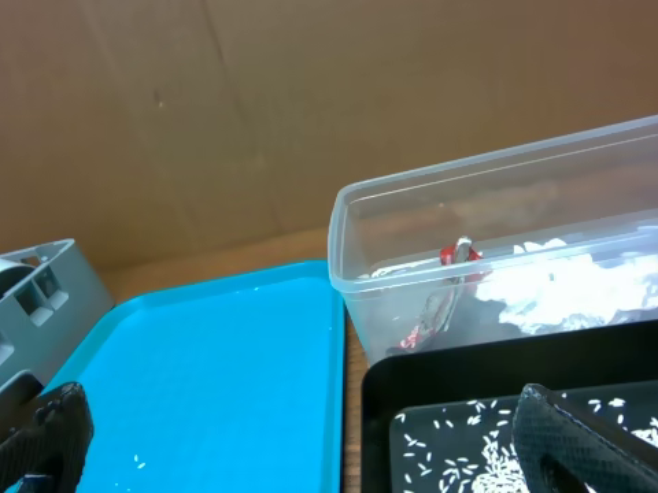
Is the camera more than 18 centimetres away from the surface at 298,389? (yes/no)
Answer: Yes
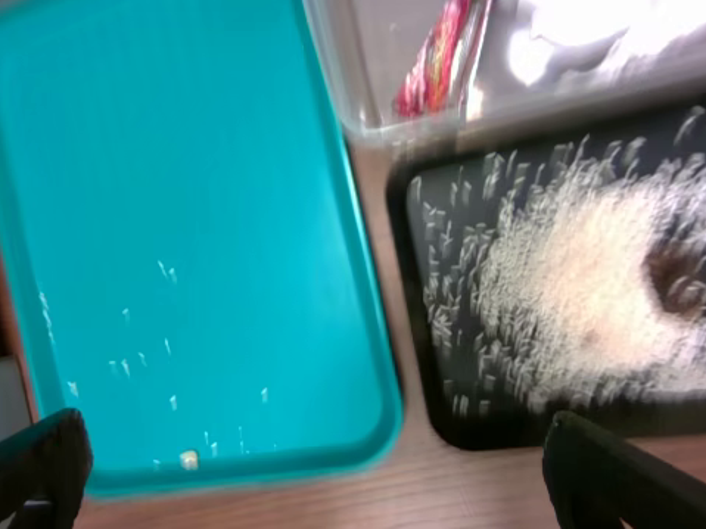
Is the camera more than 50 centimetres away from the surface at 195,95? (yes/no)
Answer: No
